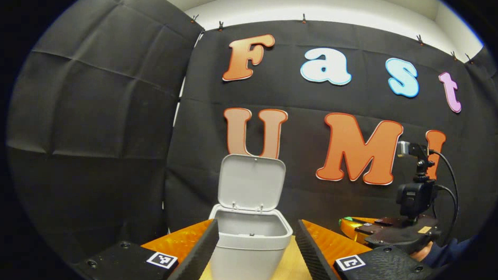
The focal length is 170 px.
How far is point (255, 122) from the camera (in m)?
0.834
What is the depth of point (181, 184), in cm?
88.6
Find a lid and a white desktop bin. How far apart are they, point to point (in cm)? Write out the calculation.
Lid: at (251, 174), depth ~ 54.8 cm
White desktop bin: at (254, 228), depth ~ 54.9 cm
Difference across the image ~ 24.4 cm
Depth difference = 54.9 - 54.8 = 0.1 cm
Total distance = sqrt(difference across the image**2 + depth difference**2) = sqrt(24.4**2 + 0.1**2) = 24.4 cm
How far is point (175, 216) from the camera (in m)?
0.861
